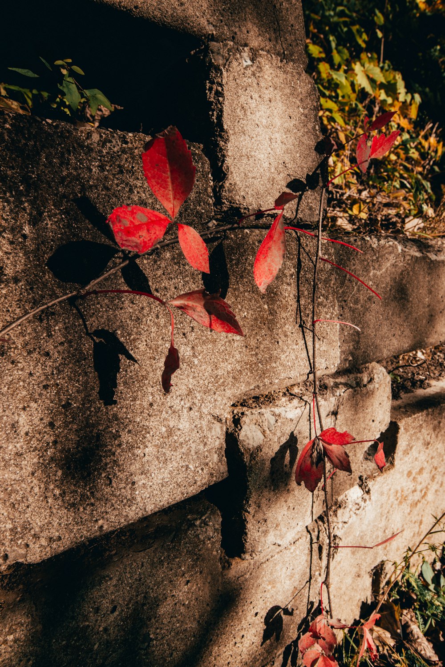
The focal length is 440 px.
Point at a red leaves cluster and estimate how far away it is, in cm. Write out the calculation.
Pixel: (154, 227)
Opposite edges: (152, 138), (168, 391)
Size in the image = sqrt((168 - 152)**2 + (391 - 138)**2) = 254 px
Physical size ~ 19.9 cm
Distance from the camera = focal length * physical size / size in the image = 440 * 19.9 / 254 = 34.5 cm
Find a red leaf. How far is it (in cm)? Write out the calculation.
Pixel: (169, 169)
Opposite edges: (164, 130), (173, 218)
Size in the image = sqrt((173 - 164)**2 + (218 - 130)**2) = 88 px
Physical size ~ 6.8 cm
Distance from the camera = focal length * physical size / size in the image = 440 * 6.8 / 88 = 34.0 cm
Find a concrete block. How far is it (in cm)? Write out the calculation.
Pixel: (280, 450)
Opposite edges: (223, 544), (378, 365)
Size in the image = sqrt((378 - 223)**2 + (544 - 365)**2) = 237 px
Physical size ~ 26.6 cm
Distance from the camera = focal length * physical size / size in the image = 440 * 26.6 / 237 = 49.4 cm
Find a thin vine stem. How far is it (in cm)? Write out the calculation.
Pixel: (315, 391)
Opposite edges: (322, 190), (332, 614)
Size in the image = sqrt((332 - 322)**2 + (614 - 190)**2) = 424 px
Physical size ~ 49.1 cm
Distance from the camera = focal length * physical size / size in the image = 440 * 49.1 / 424 = 51.0 cm
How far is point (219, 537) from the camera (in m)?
0.472
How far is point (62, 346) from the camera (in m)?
0.357
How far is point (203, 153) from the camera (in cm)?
44.4
